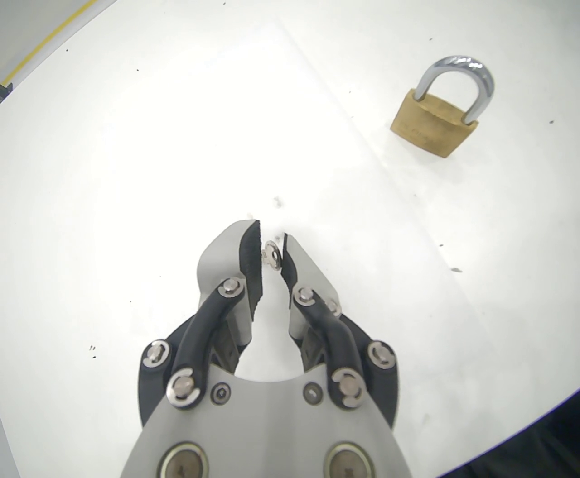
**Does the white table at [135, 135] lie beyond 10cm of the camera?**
Yes

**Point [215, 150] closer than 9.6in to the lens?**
Yes

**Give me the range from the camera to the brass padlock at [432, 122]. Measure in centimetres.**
Roughly 12.8cm.

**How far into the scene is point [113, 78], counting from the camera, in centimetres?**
I'd estimate 22.8cm.

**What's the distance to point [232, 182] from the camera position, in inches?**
The camera is 6.9in from point [232, 182].

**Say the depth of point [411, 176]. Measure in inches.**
The depth is 5.9in.

